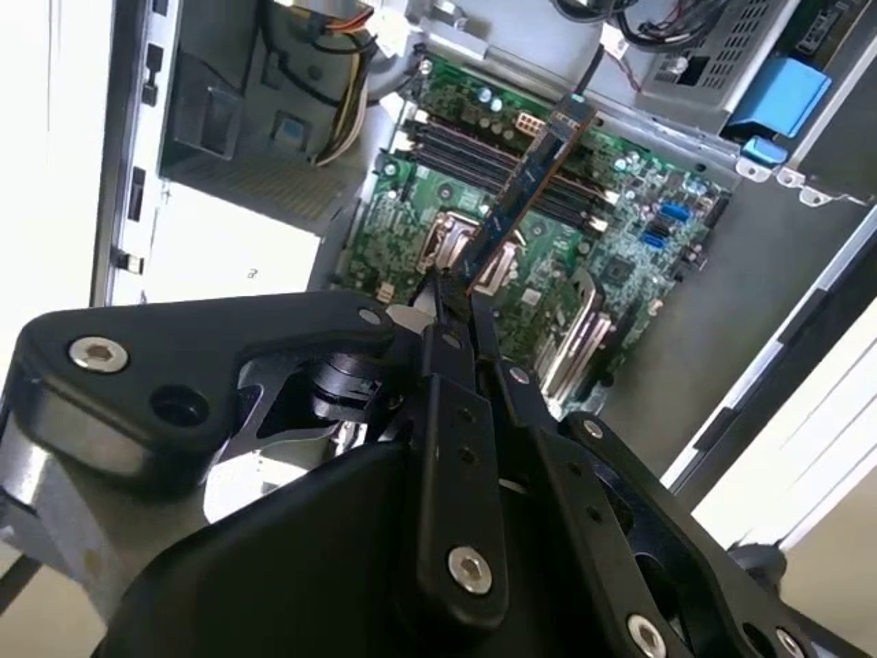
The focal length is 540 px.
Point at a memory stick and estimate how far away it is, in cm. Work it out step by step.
Pixel: (526, 187)
Edge pixels: (460, 280), (582, 99)
Apparent size = sqrt((582 - 460)**2 + (280 - 99)**2) = 218 px
Actual size ~ 6.3 cm
Distance = focal length * actual size / apparent size = 540 * 6.3 / 218 = 15.6 cm
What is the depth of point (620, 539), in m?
0.079
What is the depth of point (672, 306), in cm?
42.2
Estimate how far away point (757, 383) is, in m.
0.288
